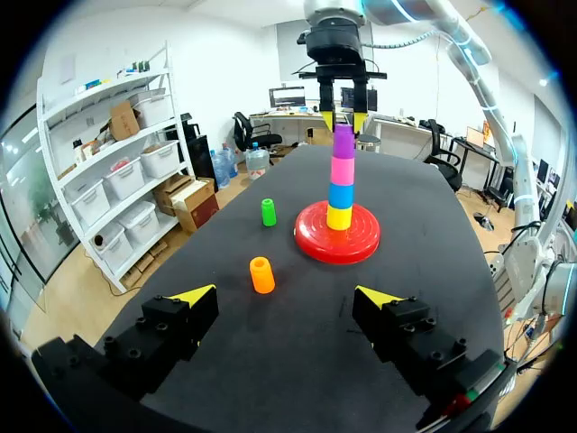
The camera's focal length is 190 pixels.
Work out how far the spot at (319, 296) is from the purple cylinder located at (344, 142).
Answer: ~23.6 cm
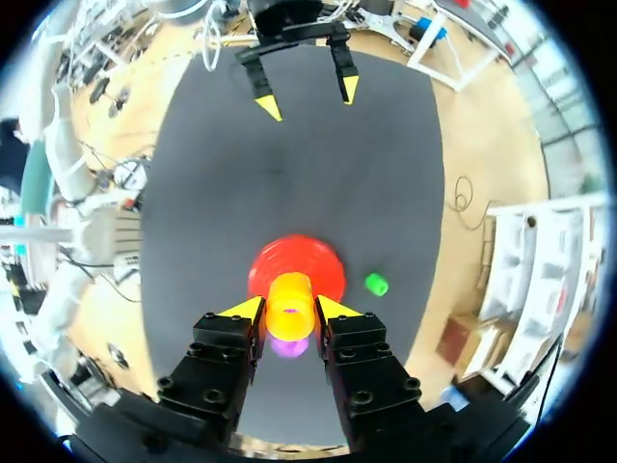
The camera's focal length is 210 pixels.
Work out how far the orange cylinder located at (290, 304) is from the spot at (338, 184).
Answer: ~29.6 cm
